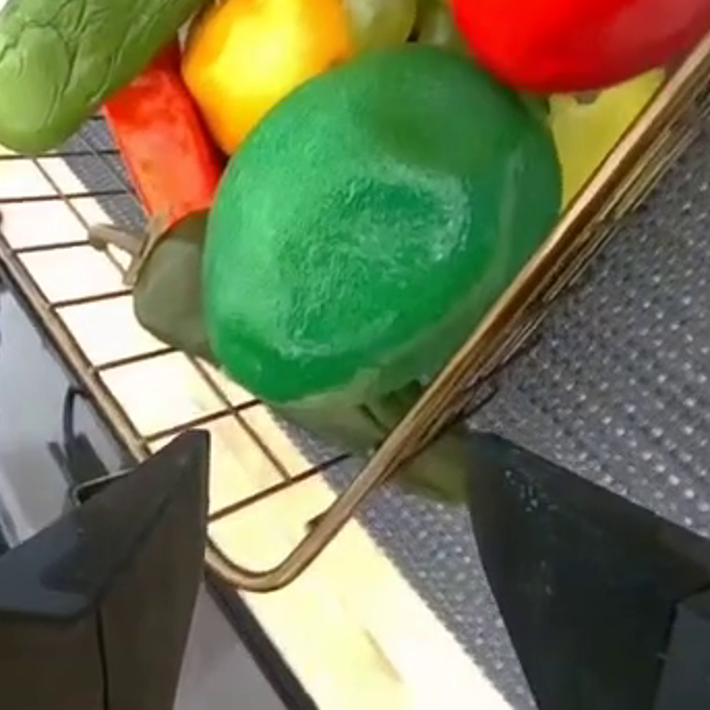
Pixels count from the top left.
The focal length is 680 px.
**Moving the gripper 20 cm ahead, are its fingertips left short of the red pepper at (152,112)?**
No

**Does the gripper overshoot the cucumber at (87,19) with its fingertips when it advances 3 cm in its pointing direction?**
No

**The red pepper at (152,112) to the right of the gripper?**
No

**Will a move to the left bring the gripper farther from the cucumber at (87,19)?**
No

